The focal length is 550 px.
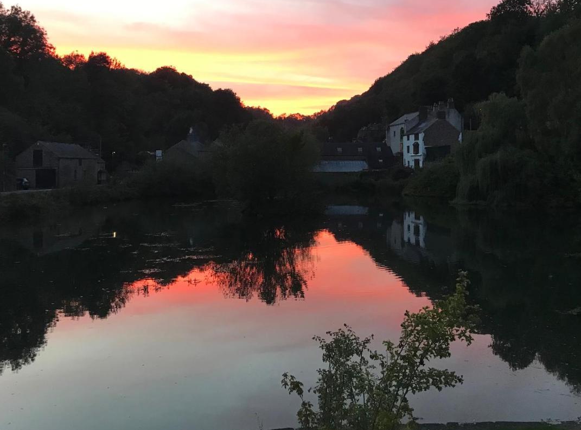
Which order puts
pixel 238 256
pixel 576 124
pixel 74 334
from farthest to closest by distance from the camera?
pixel 576 124
pixel 238 256
pixel 74 334

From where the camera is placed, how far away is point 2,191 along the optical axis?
4820cm

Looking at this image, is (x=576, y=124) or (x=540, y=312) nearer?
(x=540, y=312)

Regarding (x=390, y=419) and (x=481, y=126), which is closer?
(x=390, y=419)

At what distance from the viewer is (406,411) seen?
18.8ft

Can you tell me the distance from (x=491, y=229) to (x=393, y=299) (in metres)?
17.9

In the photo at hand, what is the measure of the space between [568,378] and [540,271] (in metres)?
10.7

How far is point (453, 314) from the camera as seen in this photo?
5263 millimetres

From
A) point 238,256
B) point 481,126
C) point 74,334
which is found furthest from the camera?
point 481,126

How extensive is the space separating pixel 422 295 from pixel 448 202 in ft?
116

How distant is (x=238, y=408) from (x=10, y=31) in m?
79.1

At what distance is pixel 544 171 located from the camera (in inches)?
1698

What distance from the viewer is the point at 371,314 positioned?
1480 centimetres

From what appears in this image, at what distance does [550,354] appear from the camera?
11.4 meters

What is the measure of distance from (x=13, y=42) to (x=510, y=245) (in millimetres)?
72533

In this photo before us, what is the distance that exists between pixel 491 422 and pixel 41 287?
1521 centimetres

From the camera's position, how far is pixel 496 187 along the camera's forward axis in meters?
43.4

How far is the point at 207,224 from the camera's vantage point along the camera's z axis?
37.2 meters

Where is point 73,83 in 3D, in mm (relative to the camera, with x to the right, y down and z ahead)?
(-28628, -17320, 72112)

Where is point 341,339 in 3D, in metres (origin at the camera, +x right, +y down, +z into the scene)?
(0.58, 1.43, 6.36)

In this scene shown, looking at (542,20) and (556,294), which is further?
(542,20)

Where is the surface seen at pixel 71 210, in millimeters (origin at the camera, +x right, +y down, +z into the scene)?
(-18307, -365, 45968)

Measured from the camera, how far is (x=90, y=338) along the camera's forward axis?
13017 millimetres
